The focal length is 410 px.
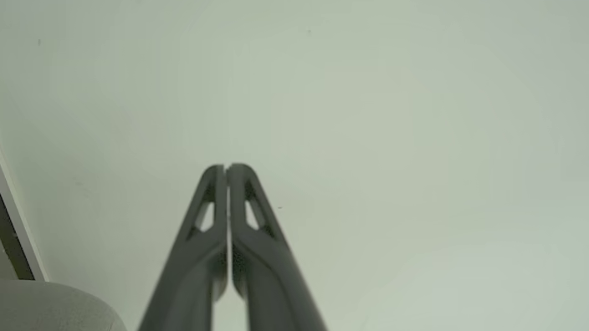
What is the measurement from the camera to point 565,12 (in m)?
0.650

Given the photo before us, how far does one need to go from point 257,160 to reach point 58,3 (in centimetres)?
41.7

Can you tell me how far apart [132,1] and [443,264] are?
0.834m

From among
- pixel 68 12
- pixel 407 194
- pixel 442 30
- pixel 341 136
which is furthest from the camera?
pixel 407 194

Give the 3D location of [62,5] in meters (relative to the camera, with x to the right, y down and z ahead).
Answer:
(-0.338, -0.237, 0.536)

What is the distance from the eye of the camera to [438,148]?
778 mm

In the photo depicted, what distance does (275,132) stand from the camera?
2.355 feet

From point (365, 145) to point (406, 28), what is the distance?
211 mm

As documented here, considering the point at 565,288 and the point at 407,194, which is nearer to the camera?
the point at 407,194

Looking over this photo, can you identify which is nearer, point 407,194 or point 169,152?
point 169,152

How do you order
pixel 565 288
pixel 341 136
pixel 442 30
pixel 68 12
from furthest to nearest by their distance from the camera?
pixel 565 288, pixel 341 136, pixel 442 30, pixel 68 12

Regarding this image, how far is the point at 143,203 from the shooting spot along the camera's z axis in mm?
780

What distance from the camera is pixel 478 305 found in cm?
108.0

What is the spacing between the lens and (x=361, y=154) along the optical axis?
76.7 centimetres

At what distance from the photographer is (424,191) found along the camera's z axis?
0.837 m

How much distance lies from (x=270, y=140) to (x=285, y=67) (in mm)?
141

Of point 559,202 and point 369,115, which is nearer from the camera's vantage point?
point 369,115

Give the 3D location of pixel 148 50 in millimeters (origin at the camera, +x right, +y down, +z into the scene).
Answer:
(-224, -179, 596)

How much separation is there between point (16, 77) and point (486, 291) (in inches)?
42.99

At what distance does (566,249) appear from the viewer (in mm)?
980

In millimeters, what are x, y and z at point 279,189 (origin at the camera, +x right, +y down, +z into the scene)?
(-31, 45, 795)

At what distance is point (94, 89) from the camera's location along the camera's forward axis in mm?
622

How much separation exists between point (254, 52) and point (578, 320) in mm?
1097
